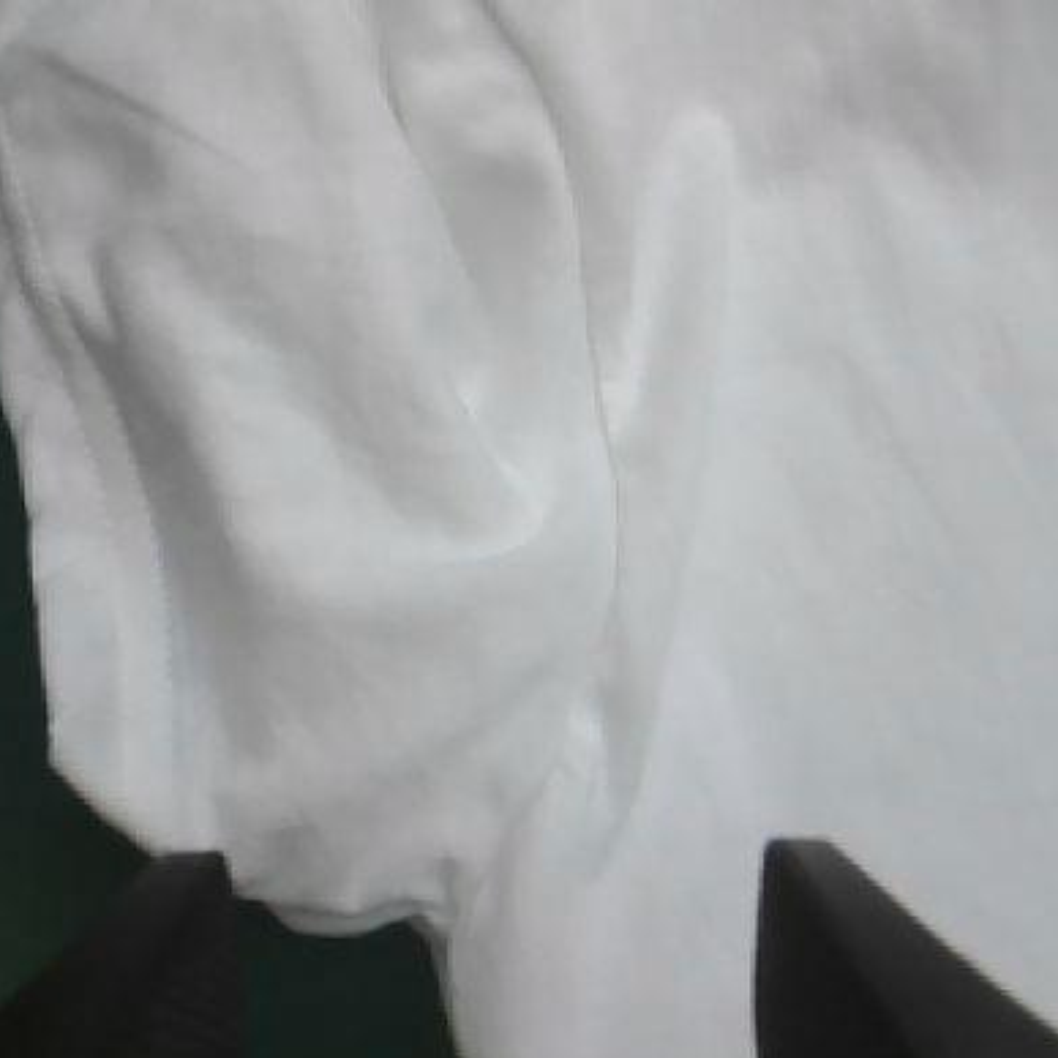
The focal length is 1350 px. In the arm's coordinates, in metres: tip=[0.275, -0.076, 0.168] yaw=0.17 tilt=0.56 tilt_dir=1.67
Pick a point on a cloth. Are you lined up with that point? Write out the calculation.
Cloth: pixel (612, 443)
Spot straight below the gripper: (476, 901)
Error right in the picture ~ 0.024 m
Error up in the picture ~ 0.075 m
Picture right, in the arm's axes = (cos(yaw), sin(yaw)) = (cos(0.17), sin(0.17)) = (0.986, 0.169)
Picture up, in the arm's axes = (-sin(yaw), cos(yaw)) = (-0.169, 0.986)
Move = error right * picture right + error up * picture up = 0.024 * (0.986, 0.169) + 0.075 * (-0.169, 0.986) = (0.011, 0.078) m
New position = tip + move = (0.275, -0.076) + (0.011, 0.078) = (0.286, 0.002) m
Distance to move = sqrt(0.011**2 + 0.078**2) = 0.079 m
Lined up (within 0.02 m)? 0.079 >= 0.02, so no
